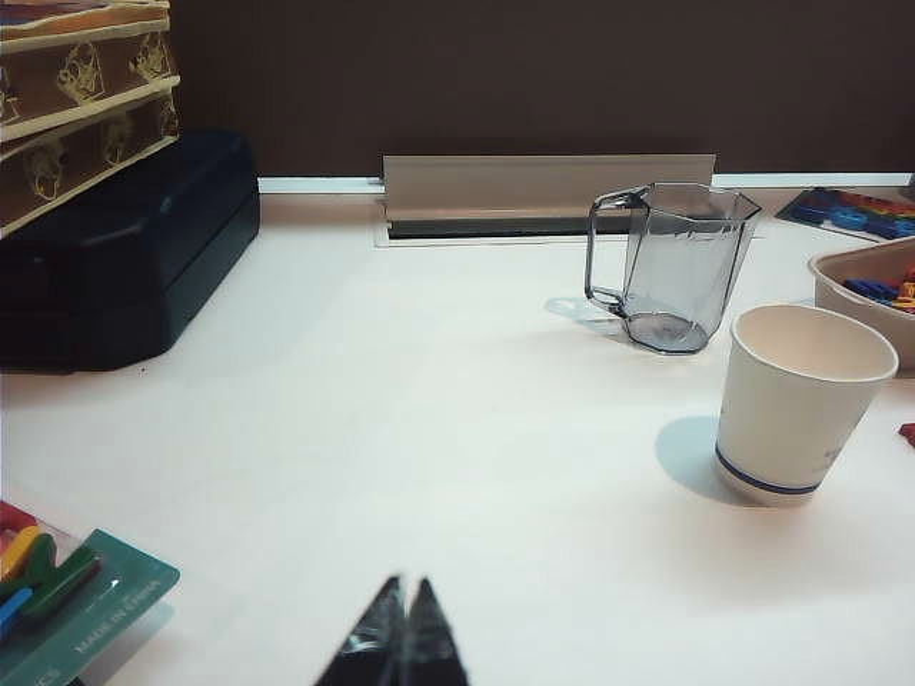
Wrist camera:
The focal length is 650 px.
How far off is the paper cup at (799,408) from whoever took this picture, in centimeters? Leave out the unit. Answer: 29.5
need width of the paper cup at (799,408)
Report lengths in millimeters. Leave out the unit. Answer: 65
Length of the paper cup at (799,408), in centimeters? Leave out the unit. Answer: 10.4
